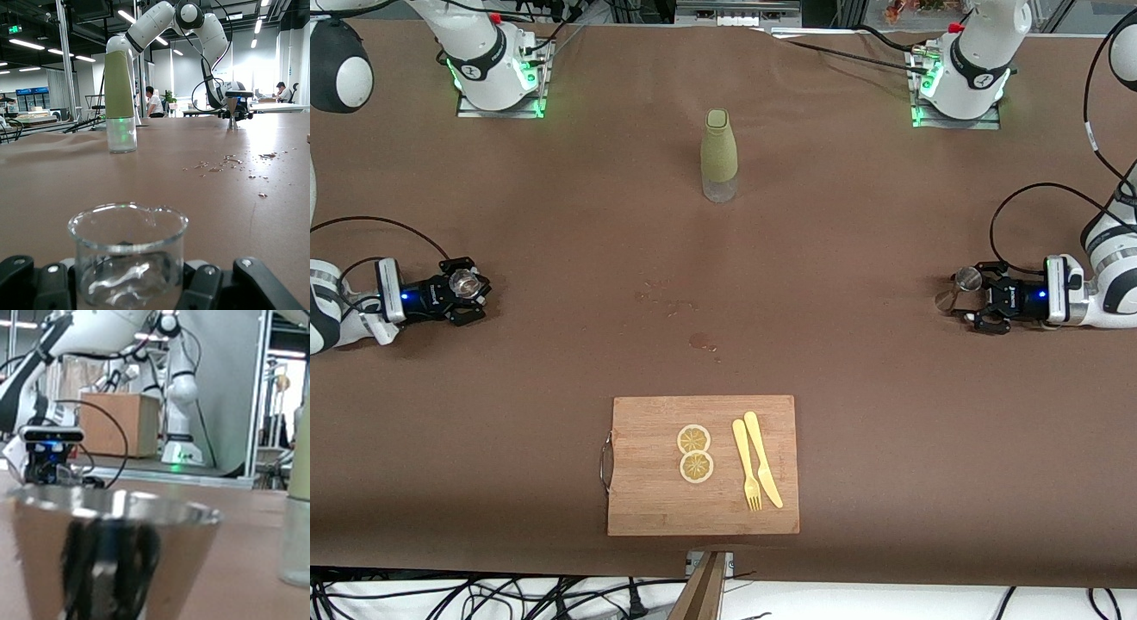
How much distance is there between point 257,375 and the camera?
8.540 ft

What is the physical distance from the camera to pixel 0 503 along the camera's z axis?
3.413 ft

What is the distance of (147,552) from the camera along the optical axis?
0.123 m

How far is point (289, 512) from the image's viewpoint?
634 mm

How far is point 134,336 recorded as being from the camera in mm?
1260

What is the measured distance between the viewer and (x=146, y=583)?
12.4 centimetres

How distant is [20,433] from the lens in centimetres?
114.7
